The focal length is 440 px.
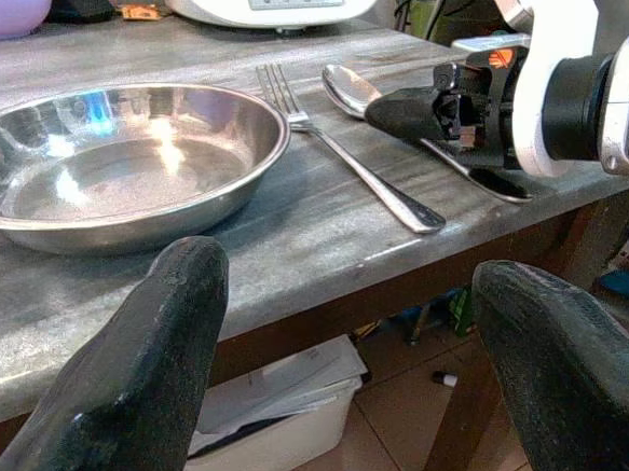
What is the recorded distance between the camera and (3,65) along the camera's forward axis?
0.432m

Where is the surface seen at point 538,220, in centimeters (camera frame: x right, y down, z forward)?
(12.5, -0.8, 24.2)

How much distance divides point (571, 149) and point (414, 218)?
7.6 centimetres

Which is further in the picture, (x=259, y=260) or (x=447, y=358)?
(x=447, y=358)

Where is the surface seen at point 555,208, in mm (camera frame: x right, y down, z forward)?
(135, -15, 243)

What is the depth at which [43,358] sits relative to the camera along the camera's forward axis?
0.153 metres

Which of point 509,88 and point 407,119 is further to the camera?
point 407,119

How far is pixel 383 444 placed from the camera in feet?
2.893

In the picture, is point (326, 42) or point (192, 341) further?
point (326, 42)

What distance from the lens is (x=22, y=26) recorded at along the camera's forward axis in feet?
1.664

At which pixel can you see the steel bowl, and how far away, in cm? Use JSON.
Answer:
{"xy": [112, 166], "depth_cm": 24.9}

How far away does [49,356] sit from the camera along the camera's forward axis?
6.06 inches

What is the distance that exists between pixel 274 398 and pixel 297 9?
54.3cm

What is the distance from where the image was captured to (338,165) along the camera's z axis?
264 mm

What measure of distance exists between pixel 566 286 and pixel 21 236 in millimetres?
186

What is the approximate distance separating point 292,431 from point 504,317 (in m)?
0.754

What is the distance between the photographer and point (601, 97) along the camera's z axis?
0.180m

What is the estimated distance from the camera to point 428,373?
101.1 cm
